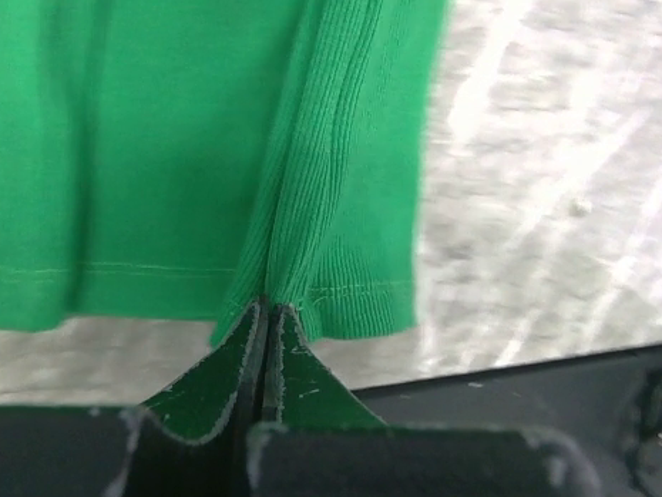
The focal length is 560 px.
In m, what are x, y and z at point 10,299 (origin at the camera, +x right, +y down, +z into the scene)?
(-0.087, 0.014, 0.146)

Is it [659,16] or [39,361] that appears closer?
[39,361]

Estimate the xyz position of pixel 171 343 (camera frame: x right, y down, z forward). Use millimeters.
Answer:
(-52, 31, 180)

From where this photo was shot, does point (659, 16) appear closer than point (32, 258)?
No

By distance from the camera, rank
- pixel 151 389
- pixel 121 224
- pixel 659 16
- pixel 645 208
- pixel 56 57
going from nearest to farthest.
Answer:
pixel 56 57 → pixel 121 224 → pixel 151 389 → pixel 659 16 → pixel 645 208

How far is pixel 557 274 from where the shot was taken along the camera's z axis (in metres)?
0.258

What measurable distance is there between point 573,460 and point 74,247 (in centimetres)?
14.7

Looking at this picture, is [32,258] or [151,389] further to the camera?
[151,389]

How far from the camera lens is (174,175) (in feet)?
0.522

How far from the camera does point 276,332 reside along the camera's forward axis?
0.117m

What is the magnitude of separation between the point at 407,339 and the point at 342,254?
0.230 ft

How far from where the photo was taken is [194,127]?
15.8 cm

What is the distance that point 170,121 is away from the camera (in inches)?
6.11

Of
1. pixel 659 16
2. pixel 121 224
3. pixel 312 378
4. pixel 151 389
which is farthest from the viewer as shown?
pixel 659 16

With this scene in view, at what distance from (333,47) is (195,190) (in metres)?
0.056

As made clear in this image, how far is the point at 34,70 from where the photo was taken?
134mm

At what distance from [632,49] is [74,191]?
23.3cm

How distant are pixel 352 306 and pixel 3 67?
117mm

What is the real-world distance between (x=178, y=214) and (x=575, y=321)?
20.0 cm

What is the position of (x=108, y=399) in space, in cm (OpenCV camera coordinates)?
(-7.1, 4.9, 17.4)

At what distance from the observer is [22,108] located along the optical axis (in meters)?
0.134

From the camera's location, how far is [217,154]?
16.1cm

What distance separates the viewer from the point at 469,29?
0.672 ft
